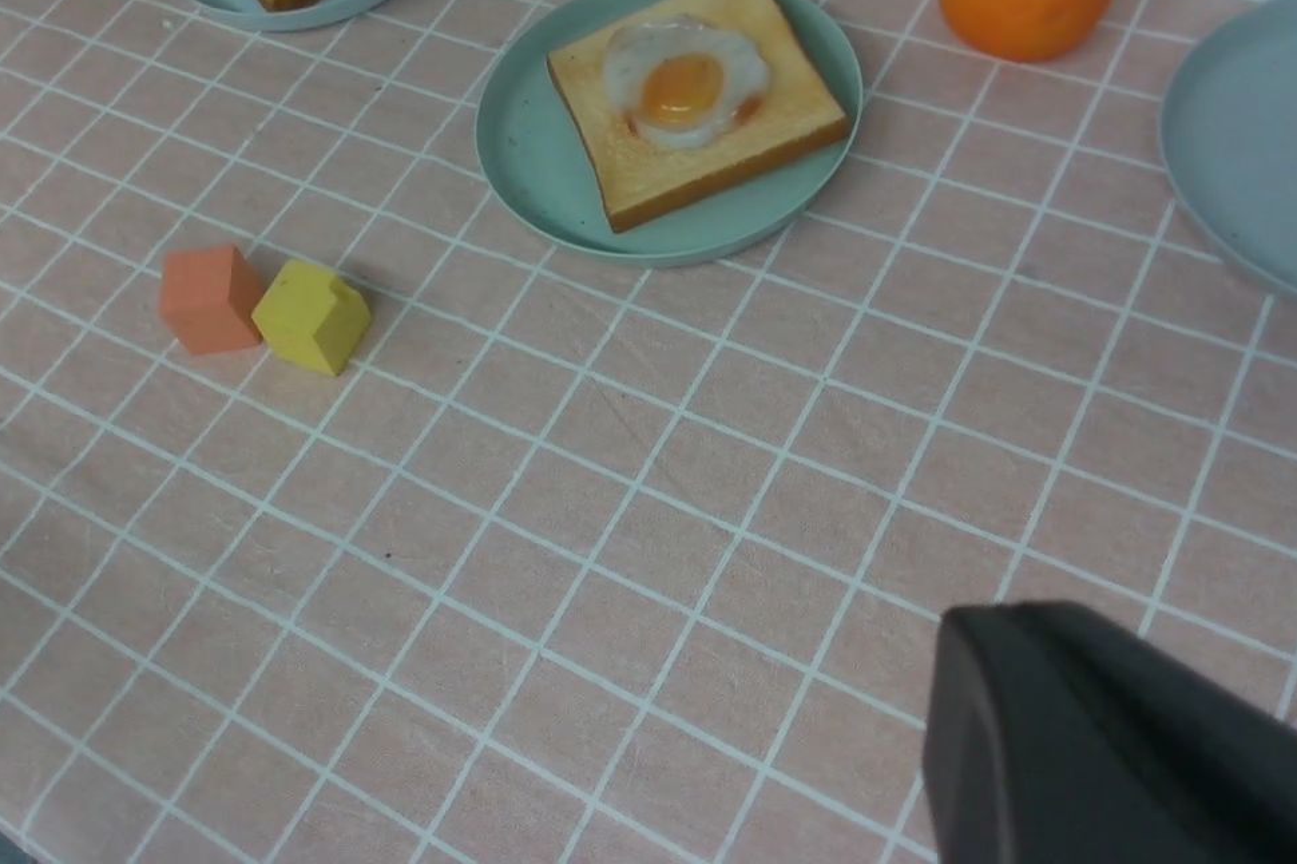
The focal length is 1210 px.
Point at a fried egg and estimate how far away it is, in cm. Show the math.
Position in the image: (685, 66)
Endpoints: (609, 97), (767, 65)
Span in pixels = √((767 - 609)² + (97 - 65)²) = 161 px
True span ≈ 7.5 cm
Depth = focal length × true span / span in pixels = 1210 × 7.5 / 161 = 56.4 cm
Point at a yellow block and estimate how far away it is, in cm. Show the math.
Position in the image: (310, 313)
Endpoints: (267, 290), (355, 345)
Span in pixels = √((355 - 267)² + (345 - 290)²) = 104 px
True span ≈ 4.7 cm
Depth = focal length × true span / span in pixels = 1210 × 4.7 / 104 = 54.7 cm
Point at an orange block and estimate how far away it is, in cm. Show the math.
Position in the image: (209, 286)
Endpoints: (204, 249), (219, 351)
Span in pixels = √((219 - 204)² + (351 - 249)²) = 103 px
True span ≈ 4.8 cm
Depth = focal length × true span / span in pixels = 1210 × 4.8 / 103 = 56.4 cm
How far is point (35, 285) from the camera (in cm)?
63.7
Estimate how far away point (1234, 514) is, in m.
0.450
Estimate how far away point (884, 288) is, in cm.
53.3
